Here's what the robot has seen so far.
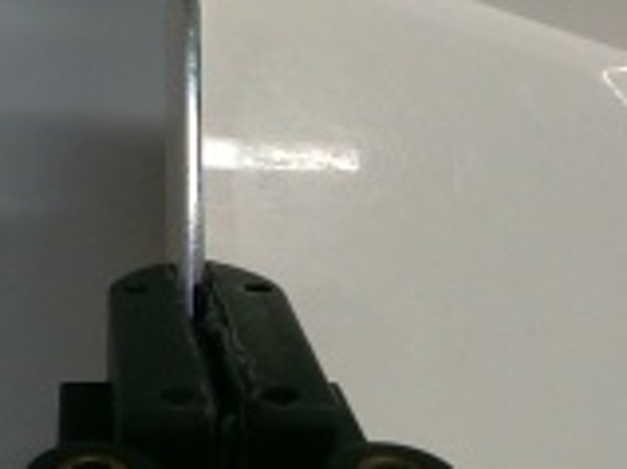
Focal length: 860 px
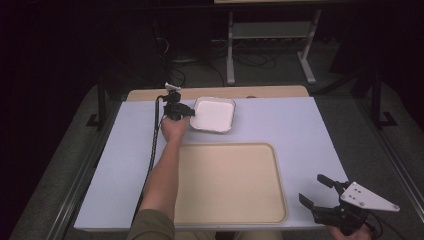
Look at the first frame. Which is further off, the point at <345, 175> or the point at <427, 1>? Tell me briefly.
The point at <427, 1>, by depth.
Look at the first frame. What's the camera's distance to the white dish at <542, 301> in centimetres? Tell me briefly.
Roughly 21.0 centimetres from the viewpoint.
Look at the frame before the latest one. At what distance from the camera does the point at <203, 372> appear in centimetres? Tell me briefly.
The depth is 8.7 centimetres.
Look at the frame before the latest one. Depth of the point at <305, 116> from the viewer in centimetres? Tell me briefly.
Looks like 18.8 centimetres.
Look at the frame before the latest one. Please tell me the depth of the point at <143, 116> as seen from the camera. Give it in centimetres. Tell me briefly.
18.3 centimetres or so.
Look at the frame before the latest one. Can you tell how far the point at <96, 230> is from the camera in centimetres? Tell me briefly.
It's about 16.7 centimetres away.
